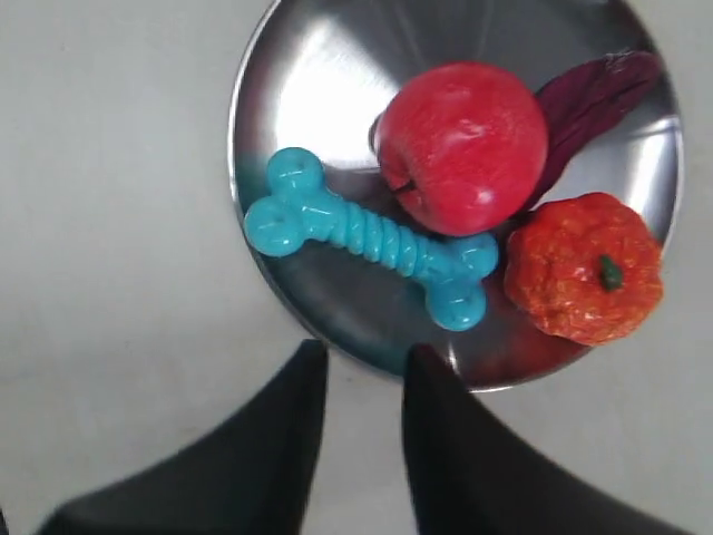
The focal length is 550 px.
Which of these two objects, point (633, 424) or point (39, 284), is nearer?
point (39, 284)

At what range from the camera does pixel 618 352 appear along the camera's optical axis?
1.151ft

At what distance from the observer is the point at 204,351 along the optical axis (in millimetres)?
301

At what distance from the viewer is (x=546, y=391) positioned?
1.124 feet

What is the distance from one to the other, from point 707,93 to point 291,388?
0.381 metres

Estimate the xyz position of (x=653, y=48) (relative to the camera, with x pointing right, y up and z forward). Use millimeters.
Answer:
(179, 118, 333)

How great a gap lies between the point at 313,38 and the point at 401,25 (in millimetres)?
51

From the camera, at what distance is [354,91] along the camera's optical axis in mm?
310

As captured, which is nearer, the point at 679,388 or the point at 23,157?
the point at 23,157

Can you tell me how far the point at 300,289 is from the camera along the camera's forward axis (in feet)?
0.999

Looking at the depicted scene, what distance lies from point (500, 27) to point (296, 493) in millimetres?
303

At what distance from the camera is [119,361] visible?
29.3 centimetres

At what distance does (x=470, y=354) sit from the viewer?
324mm

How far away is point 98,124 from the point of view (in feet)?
0.945

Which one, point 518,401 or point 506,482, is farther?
point 518,401

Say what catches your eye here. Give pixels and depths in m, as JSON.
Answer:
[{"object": "apple", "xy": [462, 145], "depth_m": 0.243}, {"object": "turquoise bone", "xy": [373, 236], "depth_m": 0.286}, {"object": "silver plate", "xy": [301, 67], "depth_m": 0.303}, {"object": "orange mandarin-like toy", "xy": [585, 268], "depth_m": 0.285}]

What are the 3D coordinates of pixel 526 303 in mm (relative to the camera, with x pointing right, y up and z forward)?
(95, -33, 305)

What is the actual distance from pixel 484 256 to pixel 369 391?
103 mm
